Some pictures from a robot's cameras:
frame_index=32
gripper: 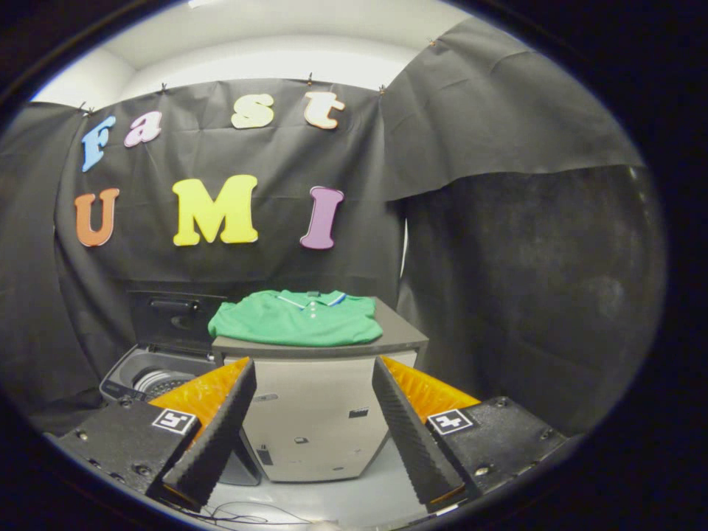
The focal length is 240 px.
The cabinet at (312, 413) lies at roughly three hundred eighty-four millimetres from the camera.
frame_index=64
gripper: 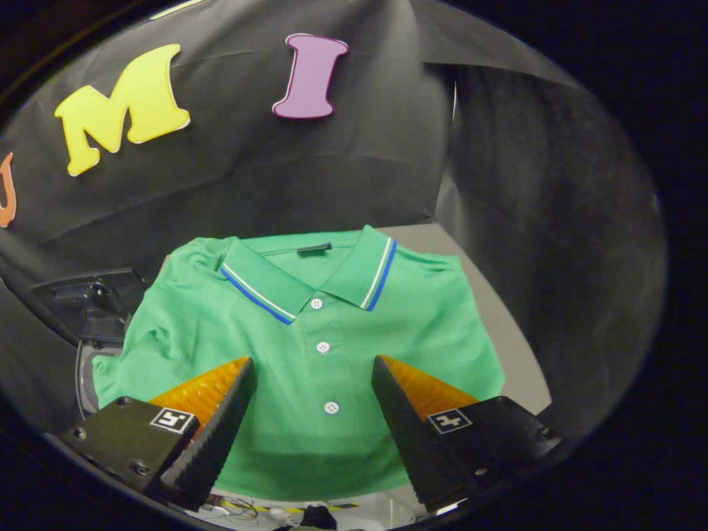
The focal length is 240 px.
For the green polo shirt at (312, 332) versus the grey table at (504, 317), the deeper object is the grey table.
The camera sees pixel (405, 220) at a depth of six hundred seventy-seven millimetres.
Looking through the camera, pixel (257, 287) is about one hundred seventy-eight millimetres away.
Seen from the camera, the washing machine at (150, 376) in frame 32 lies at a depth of four hundred eighty-six millimetres.
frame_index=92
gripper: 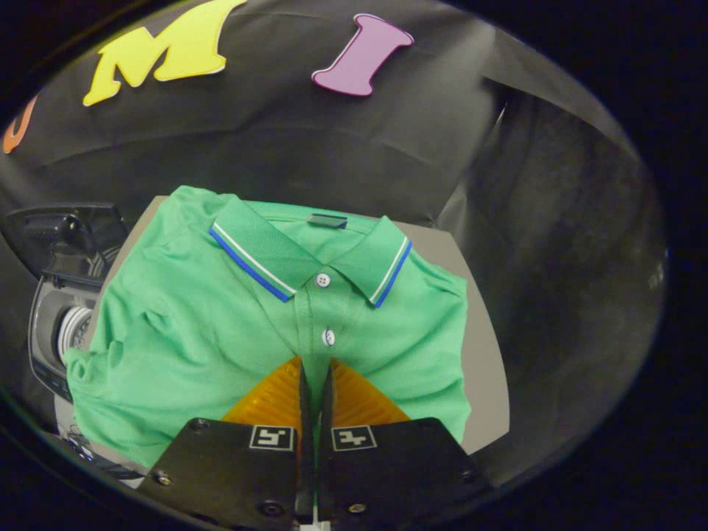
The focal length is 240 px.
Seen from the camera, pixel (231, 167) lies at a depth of four hundred ninety-nine millimetres.
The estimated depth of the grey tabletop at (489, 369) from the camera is one hundred eighty-one millimetres.
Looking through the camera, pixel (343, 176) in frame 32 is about nine hundred sixty-nine millimetres away.
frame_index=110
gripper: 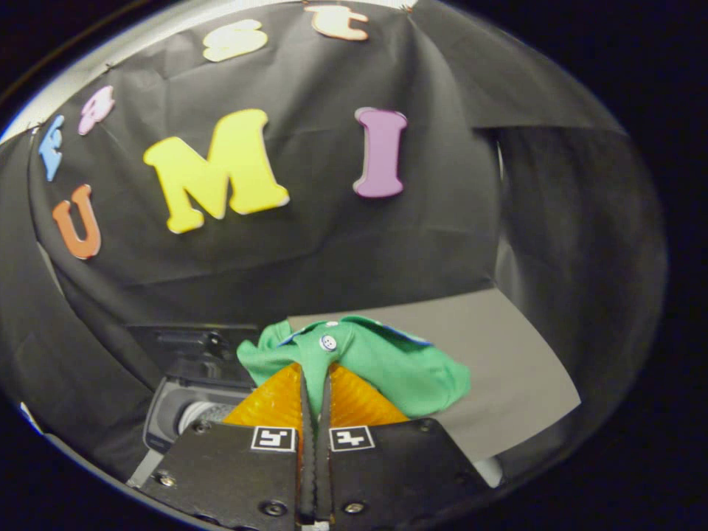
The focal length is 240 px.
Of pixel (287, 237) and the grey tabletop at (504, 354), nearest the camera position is the grey tabletop at (504, 354).
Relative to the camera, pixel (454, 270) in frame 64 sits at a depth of two hundred fifteen millimetres.
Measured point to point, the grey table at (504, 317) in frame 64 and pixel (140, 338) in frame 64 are three hundred twenty-eight millimetres apart.
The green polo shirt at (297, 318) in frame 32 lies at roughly four hundred twenty-nine millimetres from the camera.
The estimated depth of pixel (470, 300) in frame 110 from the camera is three hundred seventy-eight millimetres.
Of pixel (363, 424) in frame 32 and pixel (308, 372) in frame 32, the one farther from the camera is pixel (363, 424) in frame 32.
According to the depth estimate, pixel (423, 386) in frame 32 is one hundred five millimetres from the camera.
